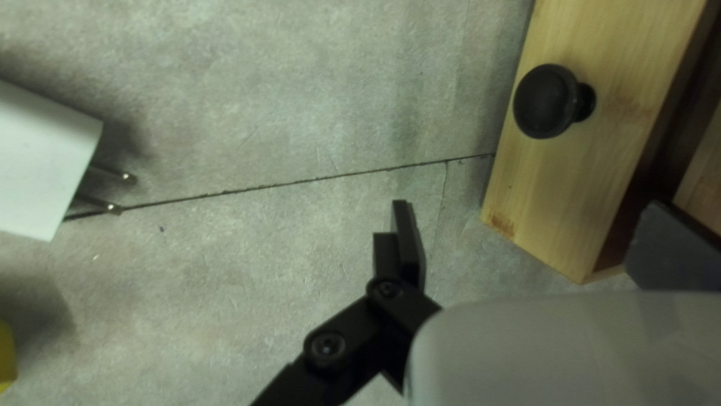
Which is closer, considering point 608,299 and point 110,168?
point 608,299

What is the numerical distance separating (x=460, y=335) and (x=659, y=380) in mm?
32

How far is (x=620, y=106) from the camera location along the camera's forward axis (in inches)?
6.44

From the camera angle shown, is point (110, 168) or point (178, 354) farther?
point (178, 354)

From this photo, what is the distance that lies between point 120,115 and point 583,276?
204 mm

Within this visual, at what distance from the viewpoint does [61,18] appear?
124 mm

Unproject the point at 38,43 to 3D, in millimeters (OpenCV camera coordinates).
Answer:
(-99, -49, 124)

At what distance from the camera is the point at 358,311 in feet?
0.35

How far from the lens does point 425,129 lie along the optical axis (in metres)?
0.21

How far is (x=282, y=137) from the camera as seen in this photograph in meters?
0.17

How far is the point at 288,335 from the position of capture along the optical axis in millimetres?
223

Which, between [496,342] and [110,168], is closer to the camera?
[496,342]

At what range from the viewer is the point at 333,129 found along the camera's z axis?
183 millimetres

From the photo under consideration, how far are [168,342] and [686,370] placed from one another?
19.4 cm

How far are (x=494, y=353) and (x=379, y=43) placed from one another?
0.469 ft

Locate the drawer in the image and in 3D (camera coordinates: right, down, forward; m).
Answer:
[593,161], at (0.102, -0.019, 0.176)

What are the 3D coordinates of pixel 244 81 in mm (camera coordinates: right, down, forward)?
(-45, -48, 156)

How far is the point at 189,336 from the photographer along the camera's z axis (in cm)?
19.4
